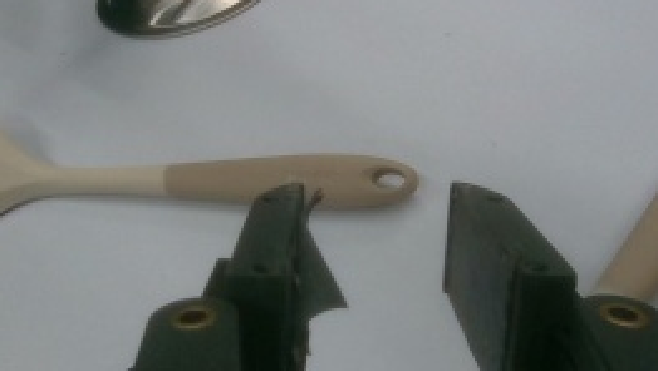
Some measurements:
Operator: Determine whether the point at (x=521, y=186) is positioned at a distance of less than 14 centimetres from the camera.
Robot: No.
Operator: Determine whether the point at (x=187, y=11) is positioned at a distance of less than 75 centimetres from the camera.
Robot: Yes.
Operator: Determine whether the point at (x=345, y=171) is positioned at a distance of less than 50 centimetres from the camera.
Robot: Yes.
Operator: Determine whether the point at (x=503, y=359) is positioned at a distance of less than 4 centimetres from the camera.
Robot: No.
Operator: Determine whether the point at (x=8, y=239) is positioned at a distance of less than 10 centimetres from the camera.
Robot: No.
